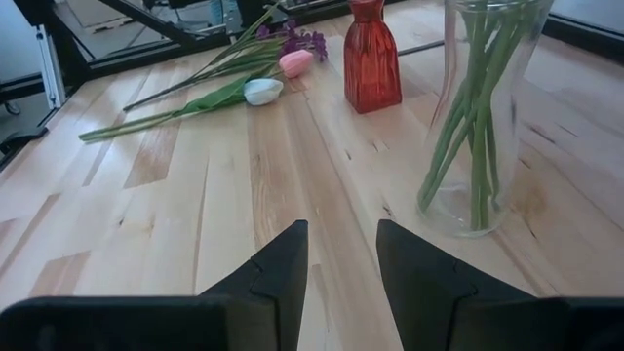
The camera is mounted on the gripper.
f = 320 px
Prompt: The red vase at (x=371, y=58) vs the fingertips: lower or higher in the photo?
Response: higher

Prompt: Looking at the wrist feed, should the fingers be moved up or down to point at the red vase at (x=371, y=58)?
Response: up

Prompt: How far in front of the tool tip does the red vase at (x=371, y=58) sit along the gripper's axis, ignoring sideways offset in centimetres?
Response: approx. 24.5cm

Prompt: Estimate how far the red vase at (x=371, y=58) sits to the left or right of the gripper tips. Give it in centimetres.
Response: 4.9cm to the right

